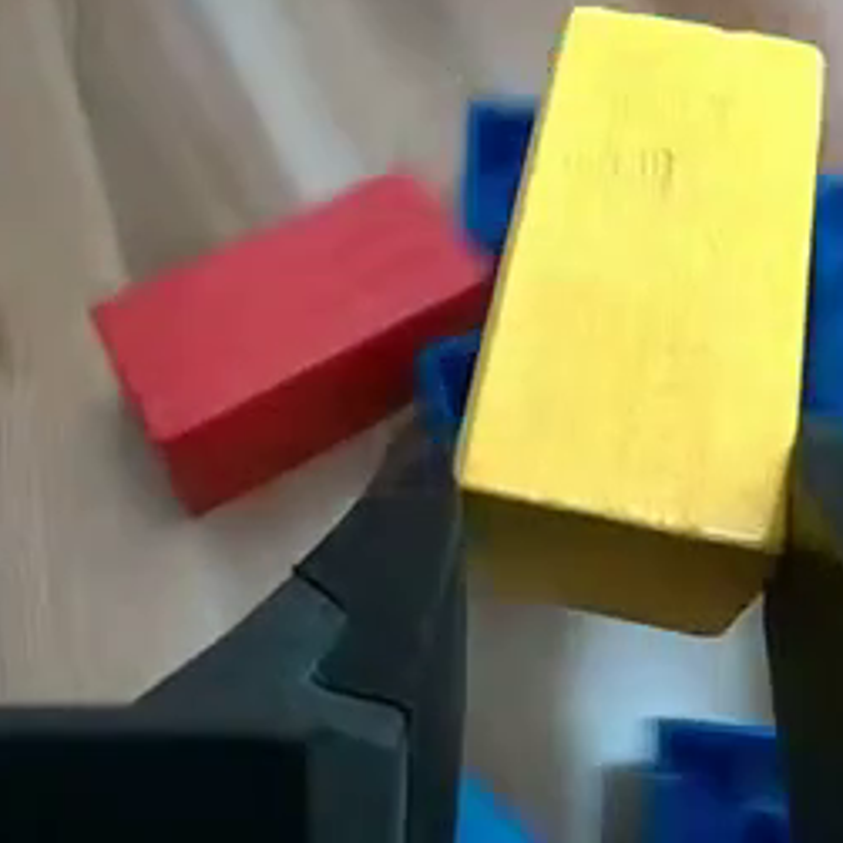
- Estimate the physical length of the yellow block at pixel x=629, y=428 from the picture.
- Approx. 63 millimeters
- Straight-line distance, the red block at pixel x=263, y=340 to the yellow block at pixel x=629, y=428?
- Approx. 90 millimeters
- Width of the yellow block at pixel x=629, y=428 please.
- Approx. 28 millimeters
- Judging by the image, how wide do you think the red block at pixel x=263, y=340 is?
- Approx. 38 millimeters
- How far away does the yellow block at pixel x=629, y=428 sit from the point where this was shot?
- Approx. 98 millimeters
